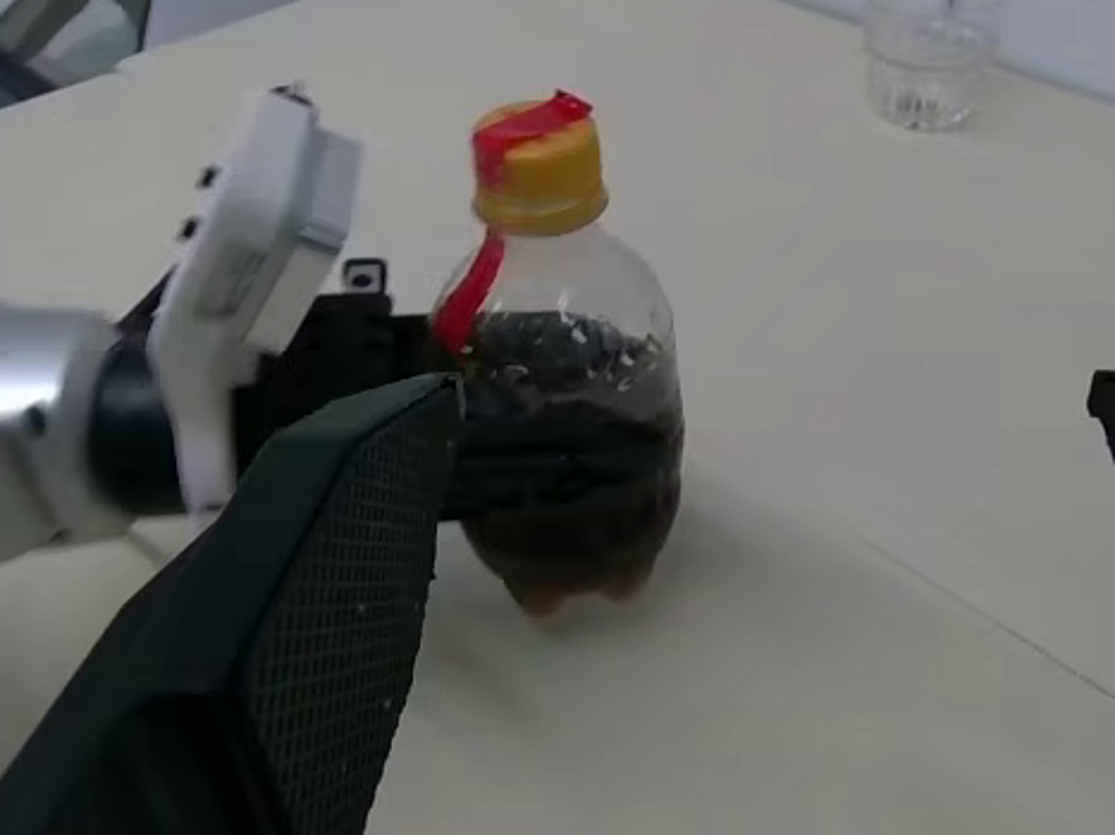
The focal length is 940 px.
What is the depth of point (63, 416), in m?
0.211
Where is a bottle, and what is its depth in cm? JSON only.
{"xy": [555, 323], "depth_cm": 22.9}
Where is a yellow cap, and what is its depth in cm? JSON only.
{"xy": [538, 180], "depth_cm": 20.5}
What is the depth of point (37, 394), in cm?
20.9
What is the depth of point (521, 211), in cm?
21.0
